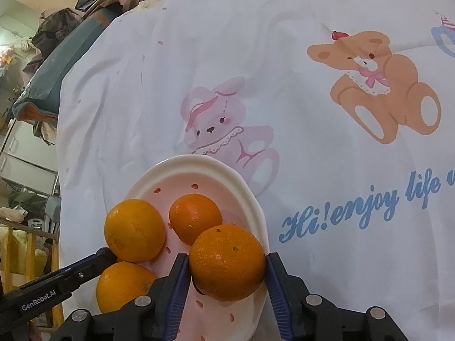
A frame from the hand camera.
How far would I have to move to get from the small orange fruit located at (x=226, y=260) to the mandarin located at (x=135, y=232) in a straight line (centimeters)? Around 10.6 centimeters.
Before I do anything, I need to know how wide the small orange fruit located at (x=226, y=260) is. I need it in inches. Around 1.6 inches.
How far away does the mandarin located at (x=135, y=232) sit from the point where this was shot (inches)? Around 7.0 inches.
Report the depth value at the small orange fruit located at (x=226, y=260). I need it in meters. Around 0.108 meters.
